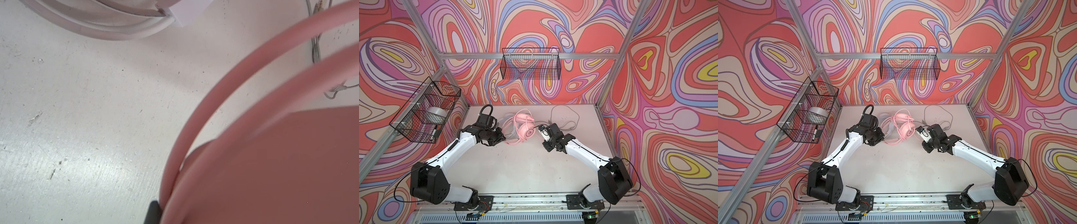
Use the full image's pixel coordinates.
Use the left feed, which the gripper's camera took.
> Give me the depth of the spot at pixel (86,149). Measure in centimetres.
Roughly 21 centimetres
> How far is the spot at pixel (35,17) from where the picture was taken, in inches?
Roughly 6 inches
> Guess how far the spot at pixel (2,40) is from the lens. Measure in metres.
Roughly 0.15 metres
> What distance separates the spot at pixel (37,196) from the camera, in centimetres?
Roughly 20 centimetres
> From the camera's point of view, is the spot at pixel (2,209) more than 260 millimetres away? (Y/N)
N
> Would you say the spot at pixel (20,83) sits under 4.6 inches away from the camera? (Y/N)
N
